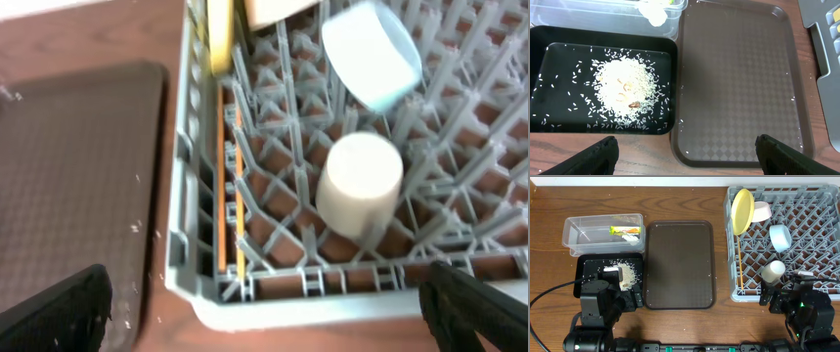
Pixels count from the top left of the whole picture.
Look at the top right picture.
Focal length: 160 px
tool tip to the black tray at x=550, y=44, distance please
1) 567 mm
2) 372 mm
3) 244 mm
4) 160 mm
2)

